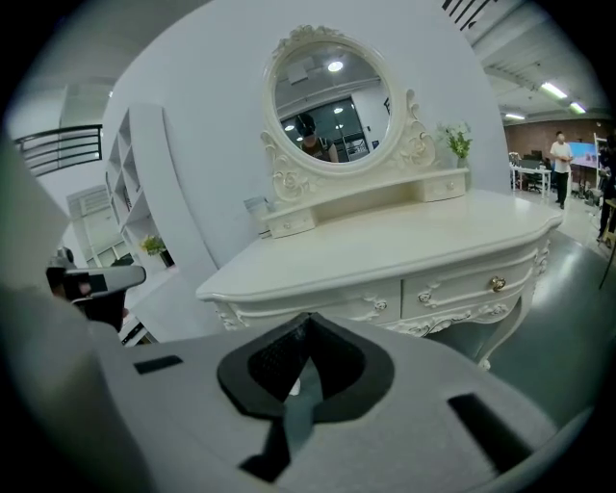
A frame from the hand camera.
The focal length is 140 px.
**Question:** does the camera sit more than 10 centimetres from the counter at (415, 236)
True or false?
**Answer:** True

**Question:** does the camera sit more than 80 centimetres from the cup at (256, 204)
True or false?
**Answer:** False

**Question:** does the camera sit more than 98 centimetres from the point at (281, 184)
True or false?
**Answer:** False

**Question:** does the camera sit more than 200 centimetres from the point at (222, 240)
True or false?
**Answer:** False

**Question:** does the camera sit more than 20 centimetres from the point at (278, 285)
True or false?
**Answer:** True

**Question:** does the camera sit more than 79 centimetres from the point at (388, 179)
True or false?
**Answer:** False

